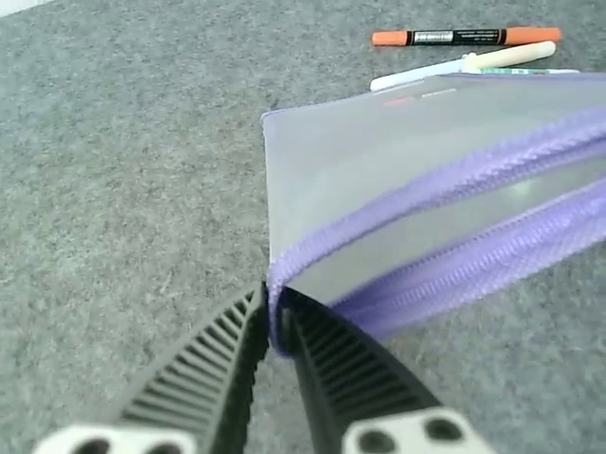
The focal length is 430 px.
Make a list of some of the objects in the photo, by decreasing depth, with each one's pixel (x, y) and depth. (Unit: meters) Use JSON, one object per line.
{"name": "orange marker", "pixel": [510, 36], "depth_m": 0.327}
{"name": "white marker", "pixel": [516, 55], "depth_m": 0.321}

